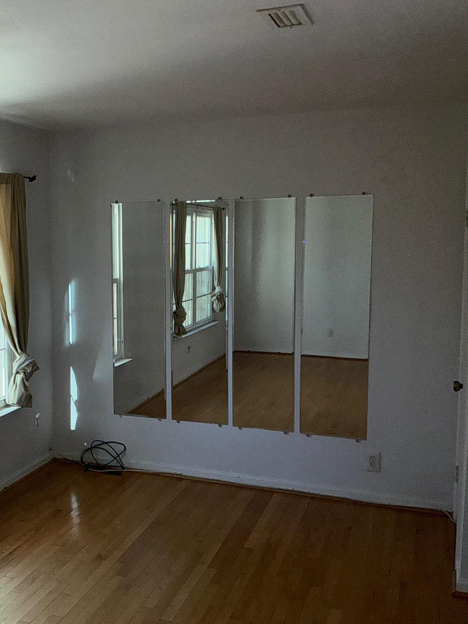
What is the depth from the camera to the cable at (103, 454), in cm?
490.1
